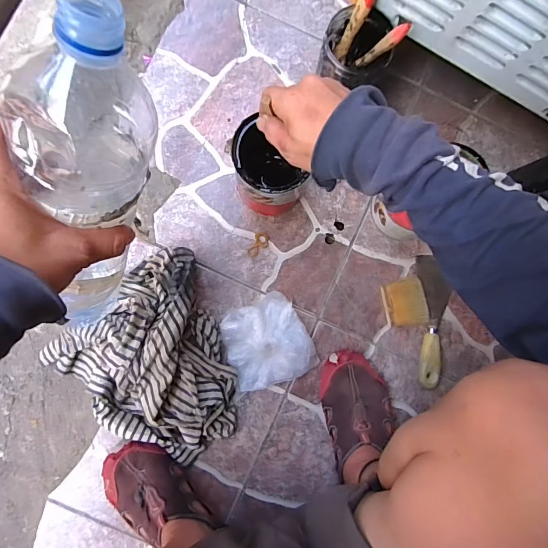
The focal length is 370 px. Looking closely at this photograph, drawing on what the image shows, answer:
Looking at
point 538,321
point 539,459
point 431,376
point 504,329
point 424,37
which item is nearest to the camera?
point 539,459

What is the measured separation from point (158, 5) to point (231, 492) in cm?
77.7

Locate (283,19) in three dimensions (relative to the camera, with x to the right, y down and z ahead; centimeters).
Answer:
(1.4, -39.9, 58.0)

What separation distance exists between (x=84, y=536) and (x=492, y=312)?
61.4 cm

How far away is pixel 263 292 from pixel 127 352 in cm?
20.5

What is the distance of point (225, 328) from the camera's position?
52.9 cm

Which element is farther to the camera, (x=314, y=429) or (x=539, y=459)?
(x=314, y=429)

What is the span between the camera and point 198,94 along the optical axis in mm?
567

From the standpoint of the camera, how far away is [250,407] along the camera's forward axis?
548 mm

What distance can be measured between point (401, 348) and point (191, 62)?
54.7cm

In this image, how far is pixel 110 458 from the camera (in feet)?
1.66

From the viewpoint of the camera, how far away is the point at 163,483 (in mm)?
496

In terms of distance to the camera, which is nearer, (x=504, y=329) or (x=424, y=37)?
(x=504, y=329)

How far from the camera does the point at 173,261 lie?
0.52 m

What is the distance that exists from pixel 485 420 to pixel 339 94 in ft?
0.81

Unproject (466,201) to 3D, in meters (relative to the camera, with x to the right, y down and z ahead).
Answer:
(0.136, -0.051, 0.263)

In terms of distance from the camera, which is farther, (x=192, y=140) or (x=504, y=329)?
(x=192, y=140)

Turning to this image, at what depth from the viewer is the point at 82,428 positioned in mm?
544

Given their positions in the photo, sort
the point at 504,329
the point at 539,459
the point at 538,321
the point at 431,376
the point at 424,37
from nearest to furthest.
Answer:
1. the point at 539,459
2. the point at 538,321
3. the point at 504,329
4. the point at 424,37
5. the point at 431,376

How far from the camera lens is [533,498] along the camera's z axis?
0.18 meters

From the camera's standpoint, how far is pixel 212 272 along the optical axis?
21.64 inches

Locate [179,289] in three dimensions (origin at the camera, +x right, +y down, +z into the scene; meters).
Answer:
(-0.124, 0.021, 0.483)

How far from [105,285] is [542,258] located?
1.106 feet
